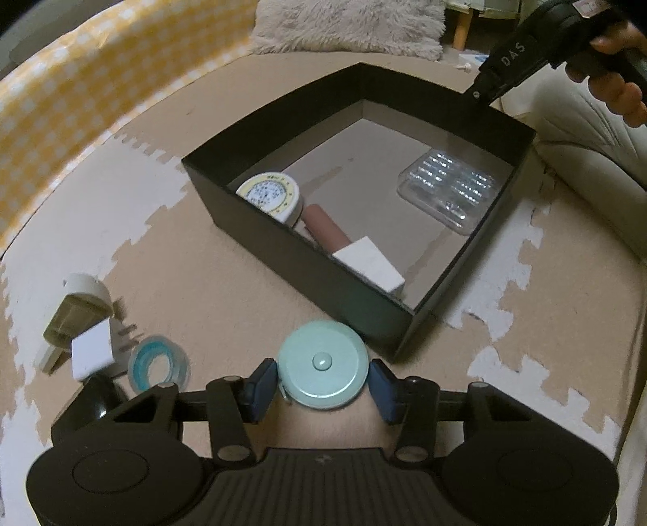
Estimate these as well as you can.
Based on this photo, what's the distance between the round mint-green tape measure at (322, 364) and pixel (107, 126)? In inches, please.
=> 20.7
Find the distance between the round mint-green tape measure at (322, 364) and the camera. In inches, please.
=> 5.8
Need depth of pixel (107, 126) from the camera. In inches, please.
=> 13.9
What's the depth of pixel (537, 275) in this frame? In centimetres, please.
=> 18.6
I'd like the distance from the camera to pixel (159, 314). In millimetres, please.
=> 200
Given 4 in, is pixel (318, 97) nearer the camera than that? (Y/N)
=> N.
